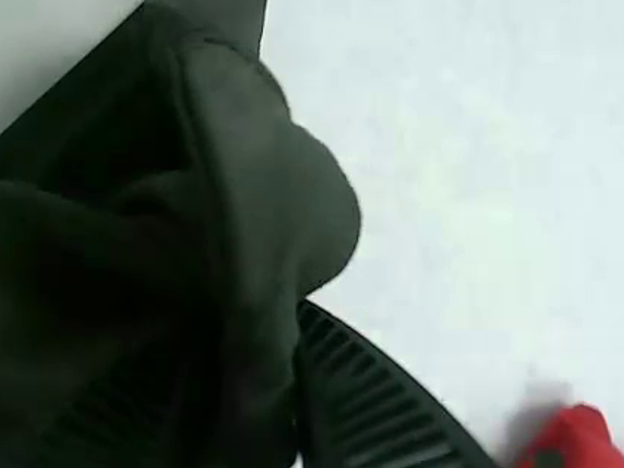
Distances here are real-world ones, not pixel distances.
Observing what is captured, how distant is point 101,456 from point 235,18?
0.14 m

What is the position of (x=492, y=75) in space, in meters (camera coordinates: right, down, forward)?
(0.057, -0.050, 0.213)

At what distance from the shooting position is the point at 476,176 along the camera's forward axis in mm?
210

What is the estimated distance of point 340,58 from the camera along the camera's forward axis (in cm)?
20.1

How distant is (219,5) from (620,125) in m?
0.14

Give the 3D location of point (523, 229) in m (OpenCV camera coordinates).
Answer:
(0.066, -0.001, 0.213)

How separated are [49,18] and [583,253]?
0.17 m

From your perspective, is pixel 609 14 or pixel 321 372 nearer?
pixel 321 372

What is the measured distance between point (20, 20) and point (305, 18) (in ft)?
0.26

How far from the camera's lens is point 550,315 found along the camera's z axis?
0.21 meters

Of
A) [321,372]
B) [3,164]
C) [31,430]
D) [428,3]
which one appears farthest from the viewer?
[428,3]

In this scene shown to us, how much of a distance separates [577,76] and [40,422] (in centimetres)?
19.4

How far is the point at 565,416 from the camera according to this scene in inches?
8.02

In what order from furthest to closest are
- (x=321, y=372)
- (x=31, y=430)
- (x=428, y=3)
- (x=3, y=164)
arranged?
(x=428, y=3), (x=3, y=164), (x=321, y=372), (x=31, y=430)

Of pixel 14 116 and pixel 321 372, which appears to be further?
pixel 14 116

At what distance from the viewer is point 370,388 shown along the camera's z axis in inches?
4.17

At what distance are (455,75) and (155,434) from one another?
15.5 centimetres

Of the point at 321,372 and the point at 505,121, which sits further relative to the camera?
the point at 505,121

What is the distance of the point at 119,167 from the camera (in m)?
0.18

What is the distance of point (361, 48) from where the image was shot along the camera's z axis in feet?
0.67

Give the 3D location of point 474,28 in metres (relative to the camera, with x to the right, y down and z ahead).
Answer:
(0.051, -0.065, 0.212)

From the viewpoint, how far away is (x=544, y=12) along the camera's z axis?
0.22 m

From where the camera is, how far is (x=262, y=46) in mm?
196
